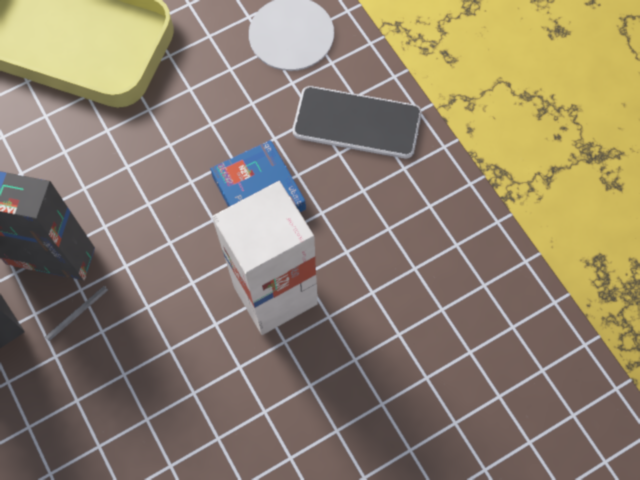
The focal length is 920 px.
Prompt: What's the depth to the coaster at (291, 34) in centimeters?
Response: 113.2 centimetres.

Prompt: What's the z-distance of pixel (392, 65) from the camera in centimeters?
Response: 111.8 centimetres.

Prompt: Range to the box at (269, 256) in centimeters?
Response: 81.3 centimetres.

